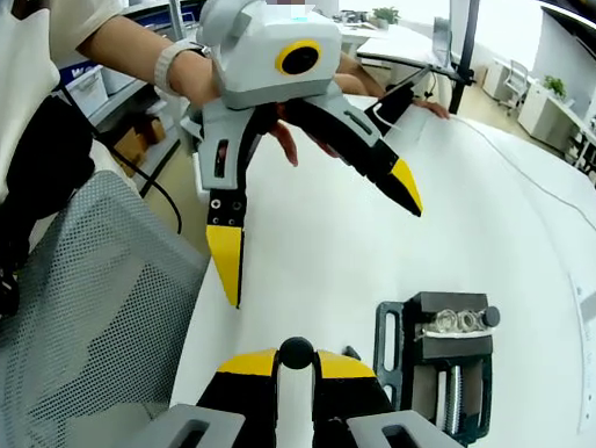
[request] Check which of the spot at x=346, y=250 and the vise located at x=430, y=385 is farther from the camera. Reply in plain English.
[reply] The spot at x=346, y=250 sits farther back.
[request] How far is the vial located at x=460, y=319 from where the picture was taken? Reply in plain English.
[reply] Around 16.3 centimeters.
[request] Camera-wise, the dark seated stopper located at x=488, y=317 or the held stopper located at x=296, y=349, which is closer? Reply in plain English.
[reply] the held stopper
[request] Tell me the distance from the camera to the spot at x=324, y=74. Reply in plain English.
[reply] Maybe 14.0 centimeters.
